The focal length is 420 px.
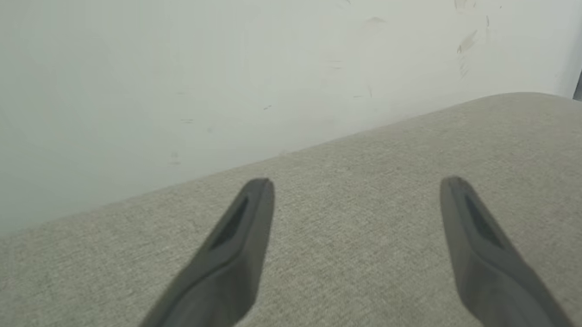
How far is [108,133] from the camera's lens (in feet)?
1.429

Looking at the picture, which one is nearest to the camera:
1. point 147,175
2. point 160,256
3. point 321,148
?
point 160,256

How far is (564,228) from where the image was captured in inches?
9.13

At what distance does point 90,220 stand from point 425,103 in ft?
1.711

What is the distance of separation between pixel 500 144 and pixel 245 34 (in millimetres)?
286

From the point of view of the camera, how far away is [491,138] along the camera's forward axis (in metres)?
0.355

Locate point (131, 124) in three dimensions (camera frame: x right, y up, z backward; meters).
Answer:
(-0.152, 0.038, -0.443)

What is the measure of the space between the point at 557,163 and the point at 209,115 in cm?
35.1

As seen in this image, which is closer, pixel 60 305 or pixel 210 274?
pixel 210 274

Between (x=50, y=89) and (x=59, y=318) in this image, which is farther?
(x=50, y=89)

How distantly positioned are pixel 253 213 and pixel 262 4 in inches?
16.28

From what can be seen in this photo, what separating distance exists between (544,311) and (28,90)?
1.387 feet

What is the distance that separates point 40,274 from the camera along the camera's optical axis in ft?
0.763

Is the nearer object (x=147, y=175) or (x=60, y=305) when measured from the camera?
(x=60, y=305)

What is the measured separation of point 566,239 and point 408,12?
42.8cm

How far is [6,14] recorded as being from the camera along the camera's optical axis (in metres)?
0.360

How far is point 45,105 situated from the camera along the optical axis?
0.399 meters

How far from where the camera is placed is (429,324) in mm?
177

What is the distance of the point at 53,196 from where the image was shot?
1.415ft

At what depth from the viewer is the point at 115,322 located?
194 mm

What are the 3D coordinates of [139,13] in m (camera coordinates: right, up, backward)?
(-0.134, 0.135, -0.407)

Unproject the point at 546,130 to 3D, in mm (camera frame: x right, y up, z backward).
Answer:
(246, 33, -374)

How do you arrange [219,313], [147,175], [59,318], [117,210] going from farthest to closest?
[147,175] → [117,210] → [59,318] → [219,313]
